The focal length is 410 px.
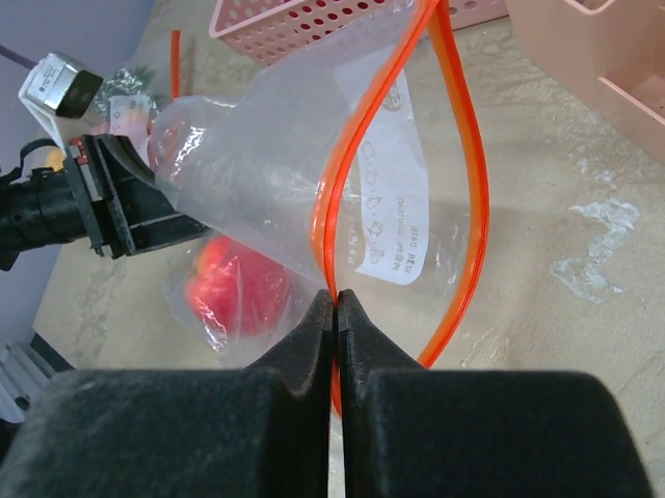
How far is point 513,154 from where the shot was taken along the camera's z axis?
0.270 meters

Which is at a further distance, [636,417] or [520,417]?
[636,417]

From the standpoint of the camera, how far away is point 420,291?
284mm

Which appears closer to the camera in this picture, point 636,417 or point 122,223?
point 636,417

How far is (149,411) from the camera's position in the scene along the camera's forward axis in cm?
3.2

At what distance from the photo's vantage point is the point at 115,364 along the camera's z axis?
0.488 meters

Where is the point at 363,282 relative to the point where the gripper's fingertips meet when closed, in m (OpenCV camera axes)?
(0.019, 0.006, 0.162)

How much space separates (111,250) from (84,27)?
1.932 feet

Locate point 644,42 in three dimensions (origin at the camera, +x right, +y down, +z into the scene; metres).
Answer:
(0.149, -0.104, 0.197)

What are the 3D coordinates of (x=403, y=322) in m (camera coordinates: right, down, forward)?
(0.045, 0.047, 0.285)

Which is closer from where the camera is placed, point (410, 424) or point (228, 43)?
point (410, 424)

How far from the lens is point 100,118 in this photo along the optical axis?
53.6 centimetres

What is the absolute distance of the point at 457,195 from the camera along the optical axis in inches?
11.27

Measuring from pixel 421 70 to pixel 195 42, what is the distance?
0.409 metres

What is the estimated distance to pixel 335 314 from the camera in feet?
0.389

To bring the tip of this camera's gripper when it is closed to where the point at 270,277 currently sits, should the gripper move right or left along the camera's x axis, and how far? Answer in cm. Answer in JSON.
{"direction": "left", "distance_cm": 4.9}

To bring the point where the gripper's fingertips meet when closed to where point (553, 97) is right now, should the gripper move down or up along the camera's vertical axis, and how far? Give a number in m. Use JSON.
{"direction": "up", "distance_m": 0.119}

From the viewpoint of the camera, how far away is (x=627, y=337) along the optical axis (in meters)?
0.210

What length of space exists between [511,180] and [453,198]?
40 millimetres

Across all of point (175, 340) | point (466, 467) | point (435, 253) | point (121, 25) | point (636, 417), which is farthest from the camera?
point (121, 25)

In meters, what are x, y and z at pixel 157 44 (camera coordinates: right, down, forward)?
(-0.299, -0.346, 0.663)

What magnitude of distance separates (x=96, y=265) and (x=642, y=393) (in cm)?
64.0

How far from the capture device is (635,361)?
0.205m

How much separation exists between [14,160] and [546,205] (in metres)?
0.761

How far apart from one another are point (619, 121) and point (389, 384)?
0.858 ft

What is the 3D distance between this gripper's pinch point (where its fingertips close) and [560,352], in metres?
0.151

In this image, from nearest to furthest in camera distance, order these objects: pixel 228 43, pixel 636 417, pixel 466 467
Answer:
1. pixel 466 467
2. pixel 636 417
3. pixel 228 43
